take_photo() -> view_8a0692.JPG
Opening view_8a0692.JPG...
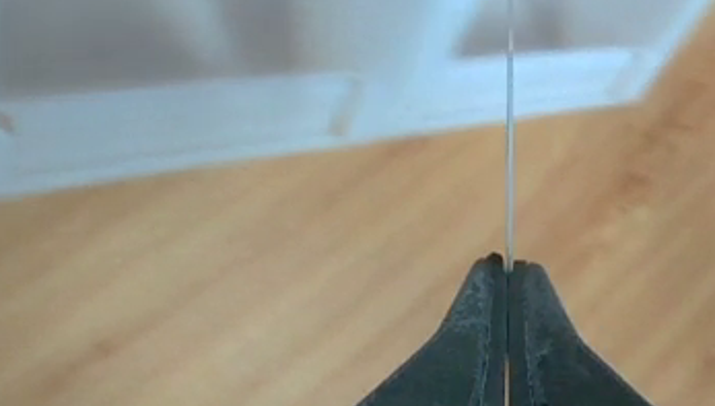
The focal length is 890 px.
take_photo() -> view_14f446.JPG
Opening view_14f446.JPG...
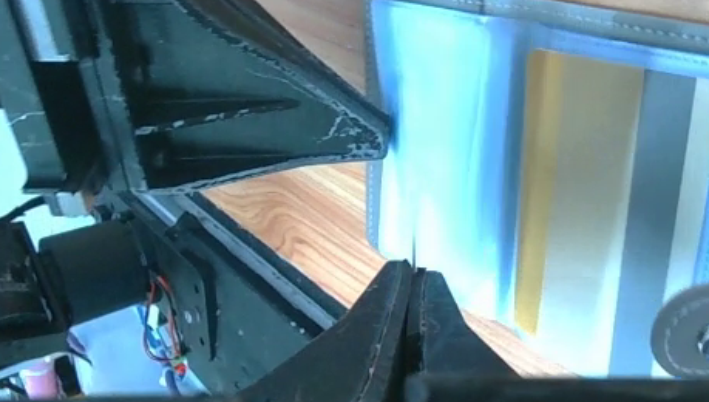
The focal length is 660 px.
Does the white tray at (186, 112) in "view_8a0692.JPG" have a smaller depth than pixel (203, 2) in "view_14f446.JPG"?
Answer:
No.
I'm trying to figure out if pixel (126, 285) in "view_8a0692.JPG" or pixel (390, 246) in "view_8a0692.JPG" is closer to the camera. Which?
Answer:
Pixel (126, 285) in "view_8a0692.JPG".
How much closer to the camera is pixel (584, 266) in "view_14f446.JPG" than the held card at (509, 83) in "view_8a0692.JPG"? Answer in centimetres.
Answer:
12.0 cm.
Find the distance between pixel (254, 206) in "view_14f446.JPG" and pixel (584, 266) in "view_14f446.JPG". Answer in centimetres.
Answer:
~21.1 cm.
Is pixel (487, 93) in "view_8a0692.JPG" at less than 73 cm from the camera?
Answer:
Yes.
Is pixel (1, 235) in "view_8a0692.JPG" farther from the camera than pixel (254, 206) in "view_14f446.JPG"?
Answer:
No.
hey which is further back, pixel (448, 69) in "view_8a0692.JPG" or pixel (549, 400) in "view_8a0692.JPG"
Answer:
Pixel (448, 69) in "view_8a0692.JPG".
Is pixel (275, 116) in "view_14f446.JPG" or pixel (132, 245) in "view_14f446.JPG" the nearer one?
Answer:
Pixel (275, 116) in "view_14f446.JPG".
